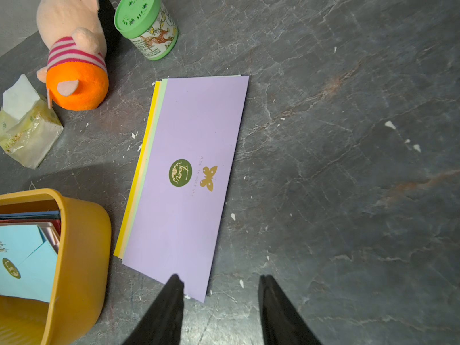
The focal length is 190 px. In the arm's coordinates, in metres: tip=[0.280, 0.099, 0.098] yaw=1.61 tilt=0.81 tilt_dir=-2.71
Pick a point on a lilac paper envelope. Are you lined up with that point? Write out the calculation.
Lilac paper envelope: pixel (190, 134)
Going straight down, the gripper lands at: (263, 259)
Error right in the image ≈ -0.078 m
Error up in the image ≈ 0.125 m
Image right, in the arm's axes = (cos(yaw), sin(yaw)) = (cos(1.61), sin(1.61)) = (-0.039, 0.999)
Image up, in the arm's axes = (-sin(yaw), cos(yaw)) = (-0.999, -0.039)
Move = error right × image right + error up × image up = -0.078 × (-0.039, 0.999) + 0.125 × (-0.999, -0.039) = (-0.122, -0.083) m
New position = tip + move = (0.280, 0.099) + (-0.122, -0.083) = (0.158, 0.016) m
Length of the move = √((-0.122)² + (-0.083)²) = 0.148 m
Lined up (within 0.02 m)? 0.148 ≥ 0.02, so no
